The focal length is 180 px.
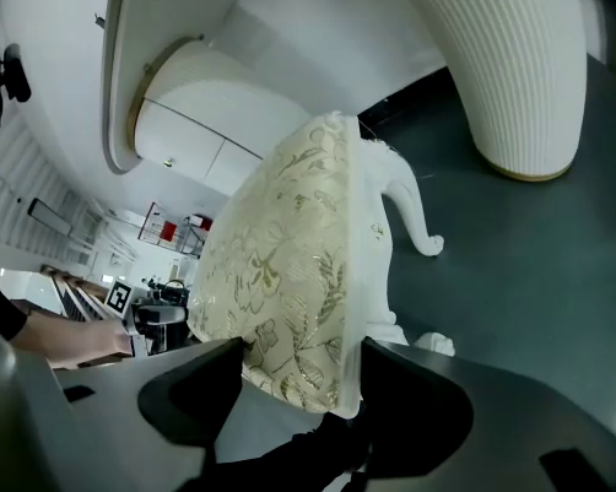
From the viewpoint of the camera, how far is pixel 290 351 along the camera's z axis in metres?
0.088

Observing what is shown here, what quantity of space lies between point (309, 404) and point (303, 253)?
0.262ft

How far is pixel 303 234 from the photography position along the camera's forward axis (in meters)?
0.107

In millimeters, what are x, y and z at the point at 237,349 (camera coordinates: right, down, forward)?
(-34, 50, 79)

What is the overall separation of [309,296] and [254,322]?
0.039 m

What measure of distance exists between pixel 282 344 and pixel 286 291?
1.14 inches

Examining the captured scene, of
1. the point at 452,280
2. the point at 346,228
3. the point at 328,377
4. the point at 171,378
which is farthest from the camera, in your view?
the point at 452,280

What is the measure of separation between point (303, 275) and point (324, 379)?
5.4 centimetres

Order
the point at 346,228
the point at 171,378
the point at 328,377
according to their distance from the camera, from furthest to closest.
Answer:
the point at 346,228 → the point at 328,377 → the point at 171,378

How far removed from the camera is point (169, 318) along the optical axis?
0.846ft

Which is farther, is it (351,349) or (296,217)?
(296,217)

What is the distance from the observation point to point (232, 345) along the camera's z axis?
2.99 inches

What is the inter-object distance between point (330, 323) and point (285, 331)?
25 millimetres

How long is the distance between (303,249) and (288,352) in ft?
0.186

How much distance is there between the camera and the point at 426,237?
34.1cm

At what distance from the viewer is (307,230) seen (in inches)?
4.22

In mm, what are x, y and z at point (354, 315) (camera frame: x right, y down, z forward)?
(23, 35, 88)

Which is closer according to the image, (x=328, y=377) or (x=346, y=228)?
(x=328, y=377)

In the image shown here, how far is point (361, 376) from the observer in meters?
0.078

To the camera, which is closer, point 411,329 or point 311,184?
point 311,184

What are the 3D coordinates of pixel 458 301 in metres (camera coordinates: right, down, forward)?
(0.314, 0.111, 0.318)

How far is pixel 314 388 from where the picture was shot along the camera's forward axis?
0.250 feet

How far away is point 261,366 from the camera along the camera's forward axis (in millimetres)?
92
